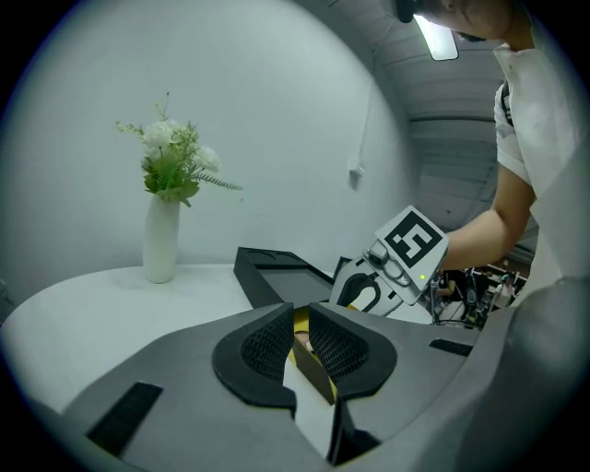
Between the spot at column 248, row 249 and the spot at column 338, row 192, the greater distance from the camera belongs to the spot at column 338, row 192.
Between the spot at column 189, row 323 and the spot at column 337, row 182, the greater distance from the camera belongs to the spot at column 337, row 182.
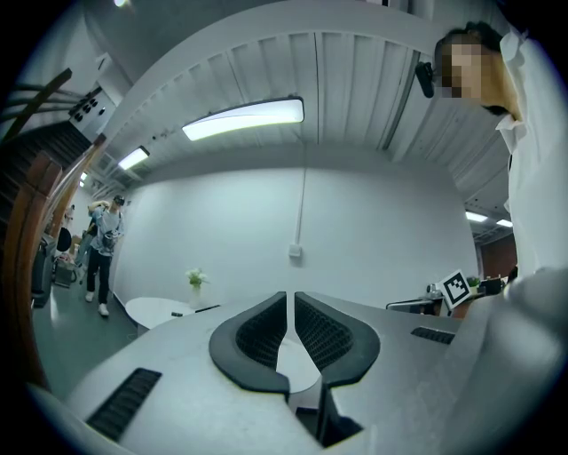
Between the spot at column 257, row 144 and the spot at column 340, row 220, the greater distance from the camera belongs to the spot at column 257, row 144.
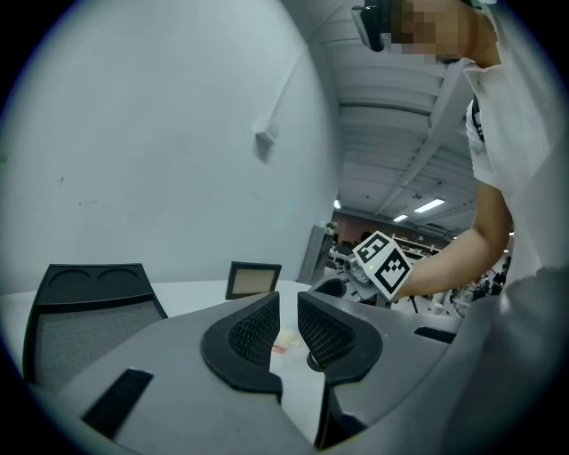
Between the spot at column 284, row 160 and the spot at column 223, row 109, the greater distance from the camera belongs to the spot at column 284, row 160.
